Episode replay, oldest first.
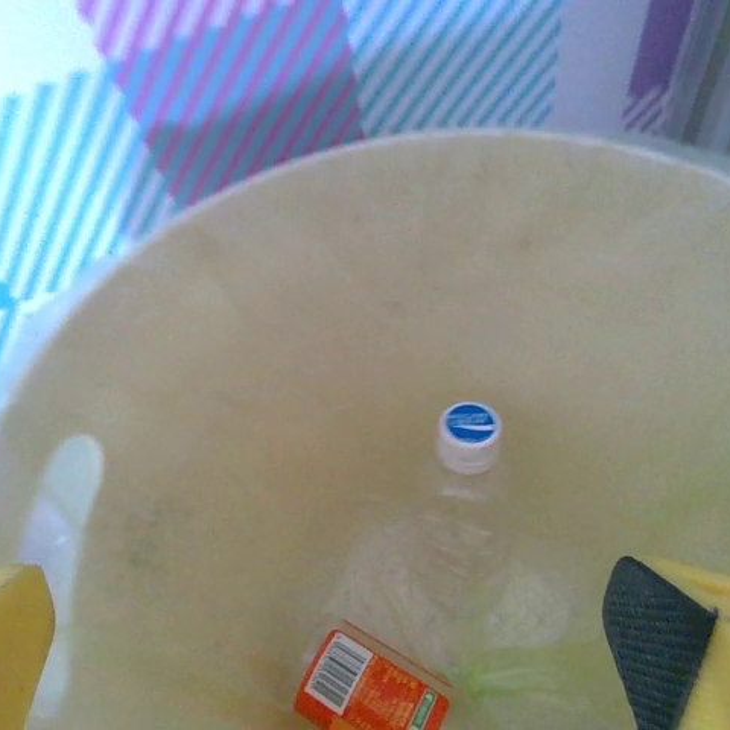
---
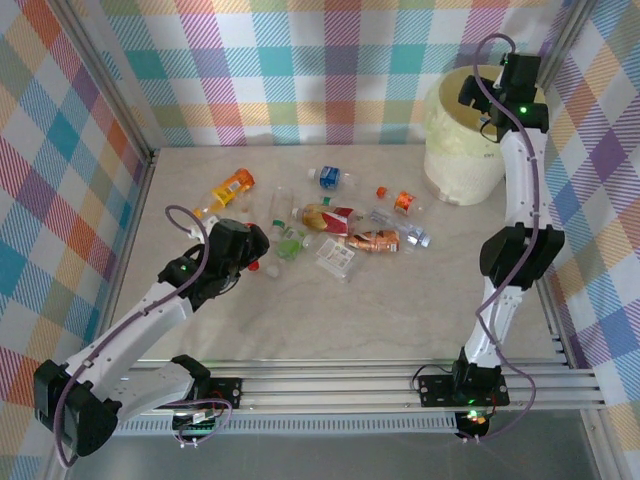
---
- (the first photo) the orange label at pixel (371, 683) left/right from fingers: Right by 1 in
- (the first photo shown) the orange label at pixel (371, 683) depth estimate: 13 in
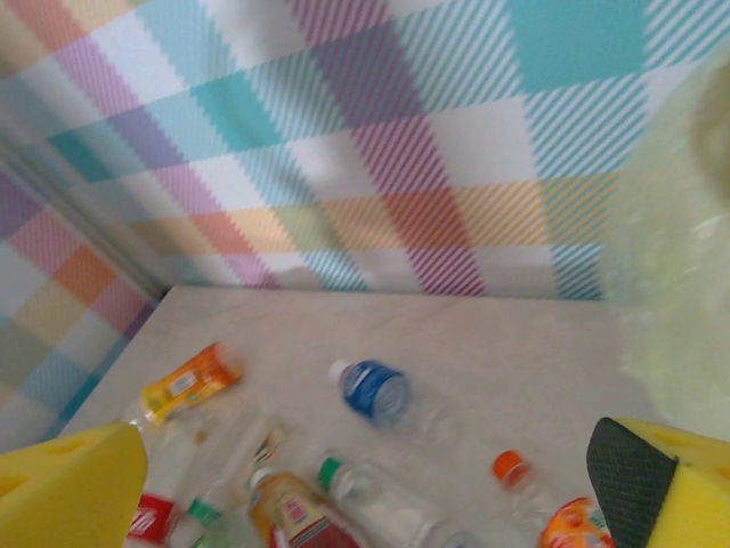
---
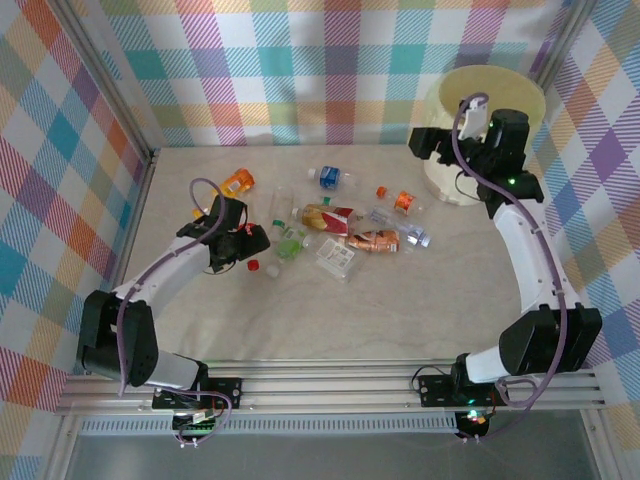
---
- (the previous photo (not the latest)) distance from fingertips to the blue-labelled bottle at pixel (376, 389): 15 in
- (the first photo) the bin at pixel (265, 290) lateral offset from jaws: Left by 1 in
